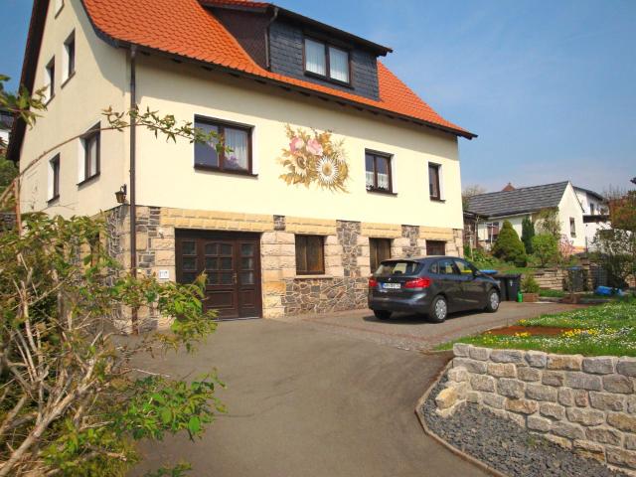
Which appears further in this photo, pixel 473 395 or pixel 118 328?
pixel 473 395

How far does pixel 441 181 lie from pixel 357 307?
6292mm

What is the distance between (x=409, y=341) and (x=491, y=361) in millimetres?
2783

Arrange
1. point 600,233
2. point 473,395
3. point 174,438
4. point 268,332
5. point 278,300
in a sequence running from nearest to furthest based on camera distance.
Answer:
point 174,438, point 473,395, point 268,332, point 278,300, point 600,233

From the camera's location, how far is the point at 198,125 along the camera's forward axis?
40.5 feet

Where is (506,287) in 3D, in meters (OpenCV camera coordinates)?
(6.41, 1.67, 16.92)

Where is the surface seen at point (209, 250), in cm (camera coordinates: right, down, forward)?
(-264, 30, 1207)

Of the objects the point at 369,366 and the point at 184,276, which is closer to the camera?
the point at 369,366

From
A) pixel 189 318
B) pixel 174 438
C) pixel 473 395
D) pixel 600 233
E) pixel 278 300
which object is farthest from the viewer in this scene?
pixel 600 233

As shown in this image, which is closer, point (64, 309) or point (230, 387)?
point (64, 309)

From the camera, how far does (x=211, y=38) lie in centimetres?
1395

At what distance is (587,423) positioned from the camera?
5398 mm

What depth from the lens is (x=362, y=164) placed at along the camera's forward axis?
15.5 m

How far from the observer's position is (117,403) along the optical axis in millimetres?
2631

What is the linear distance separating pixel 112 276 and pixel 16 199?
0.68 meters

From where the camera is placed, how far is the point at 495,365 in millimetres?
6344

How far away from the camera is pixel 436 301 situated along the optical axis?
11.3 m

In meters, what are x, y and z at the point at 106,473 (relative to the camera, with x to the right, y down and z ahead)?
(-1.33, 1.48, 3.14)

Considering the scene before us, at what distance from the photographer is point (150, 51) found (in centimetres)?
1102

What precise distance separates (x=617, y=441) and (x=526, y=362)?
4.07ft

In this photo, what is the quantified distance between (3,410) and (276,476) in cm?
231

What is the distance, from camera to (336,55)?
15766 mm

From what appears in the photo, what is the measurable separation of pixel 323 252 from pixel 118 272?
452 inches
